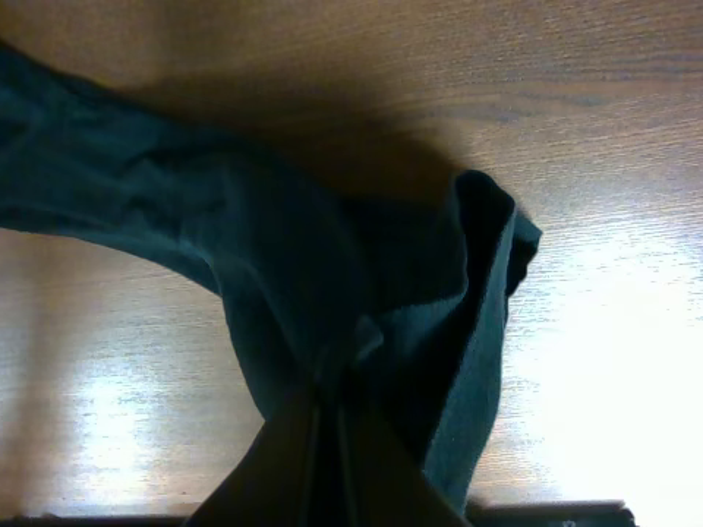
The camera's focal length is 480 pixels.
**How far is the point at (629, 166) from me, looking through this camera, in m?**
It's roughly 0.307 meters from the lens.

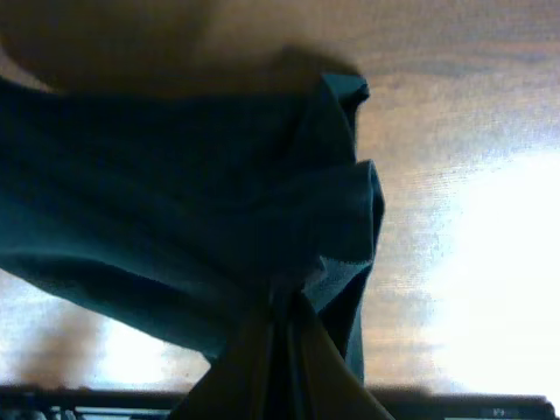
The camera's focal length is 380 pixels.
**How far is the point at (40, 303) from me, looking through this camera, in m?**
It's roughly 0.458 meters from the lens.

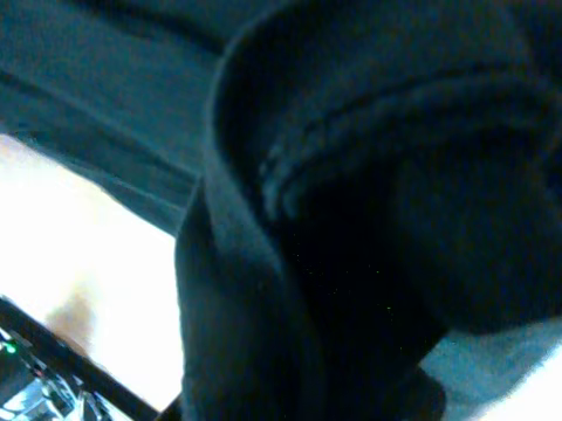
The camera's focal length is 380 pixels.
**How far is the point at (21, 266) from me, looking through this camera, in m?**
It's roughly 0.384 meters from the lens.

